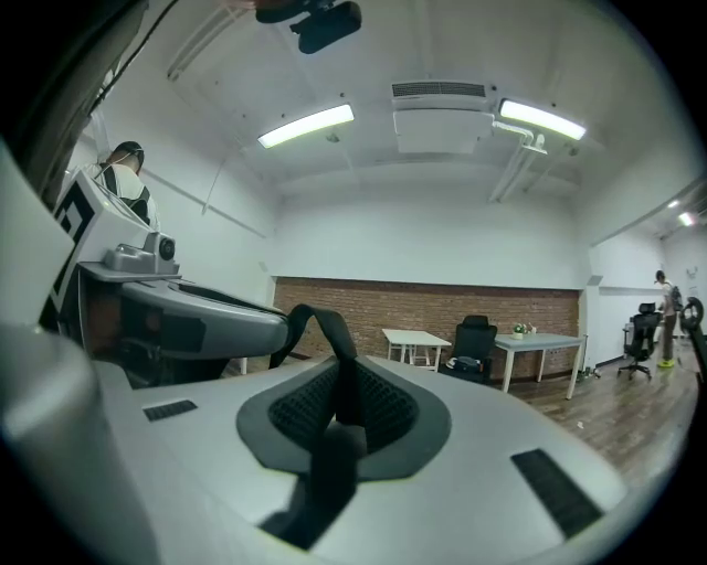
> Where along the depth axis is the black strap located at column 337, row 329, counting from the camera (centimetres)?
Approximately 10 cm
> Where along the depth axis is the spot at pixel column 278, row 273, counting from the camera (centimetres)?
Approximately 298 cm
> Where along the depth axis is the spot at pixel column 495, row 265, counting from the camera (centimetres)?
Approximately 189 cm
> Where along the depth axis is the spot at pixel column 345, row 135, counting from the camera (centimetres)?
Approximately 190 cm
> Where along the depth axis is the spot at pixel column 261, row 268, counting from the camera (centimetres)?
Approximately 295 cm
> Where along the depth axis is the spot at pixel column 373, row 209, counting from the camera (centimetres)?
Approximately 260 cm
